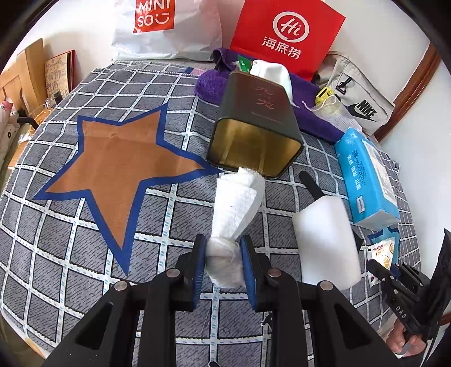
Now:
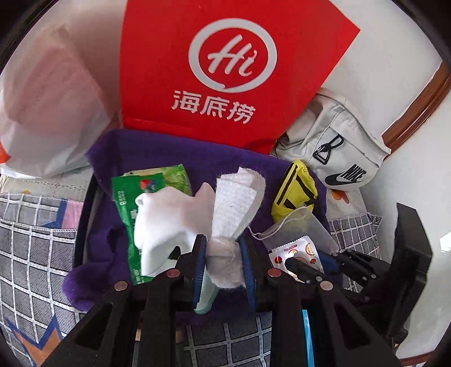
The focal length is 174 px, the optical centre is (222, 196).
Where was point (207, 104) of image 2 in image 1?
[279, 45]
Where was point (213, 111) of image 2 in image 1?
[281, 49]
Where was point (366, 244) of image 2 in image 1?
[388, 170]
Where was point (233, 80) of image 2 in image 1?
[291, 36]
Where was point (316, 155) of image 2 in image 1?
[338, 88]
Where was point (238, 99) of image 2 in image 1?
[293, 45]
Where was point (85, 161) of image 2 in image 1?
[208, 57]
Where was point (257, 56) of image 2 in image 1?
[301, 28]
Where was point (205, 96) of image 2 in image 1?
[278, 42]
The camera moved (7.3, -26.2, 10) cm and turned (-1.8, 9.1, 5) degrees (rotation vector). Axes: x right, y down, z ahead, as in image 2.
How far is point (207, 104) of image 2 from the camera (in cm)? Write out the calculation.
In image 1: (279, 45)
Lens distortion: too large to triangulate
Depth ≈ 17.6 cm
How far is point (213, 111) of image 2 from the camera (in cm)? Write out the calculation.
In image 1: (281, 49)
Lens distortion: too large to triangulate
Depth ≈ 18.5 cm
